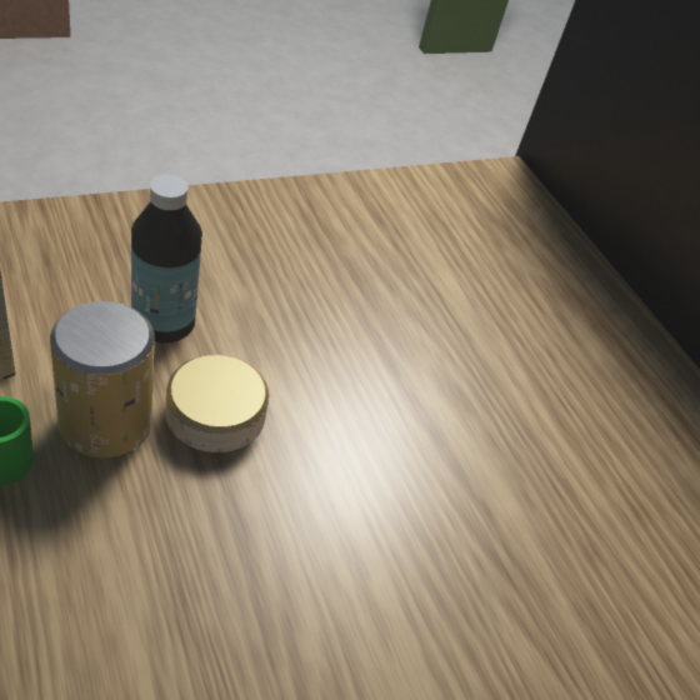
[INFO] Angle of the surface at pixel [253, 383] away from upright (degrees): 90°
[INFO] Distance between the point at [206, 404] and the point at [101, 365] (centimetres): 11.2 centimetres
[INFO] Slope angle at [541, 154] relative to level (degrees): 90°
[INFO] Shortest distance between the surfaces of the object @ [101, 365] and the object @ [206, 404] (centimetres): 1.1 centimetres
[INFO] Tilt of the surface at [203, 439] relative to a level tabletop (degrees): 90°
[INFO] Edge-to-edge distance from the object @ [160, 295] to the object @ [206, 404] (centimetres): 5.0 centimetres
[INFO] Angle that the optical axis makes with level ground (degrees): 45°
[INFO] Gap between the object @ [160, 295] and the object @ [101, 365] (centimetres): 6.5 centimetres
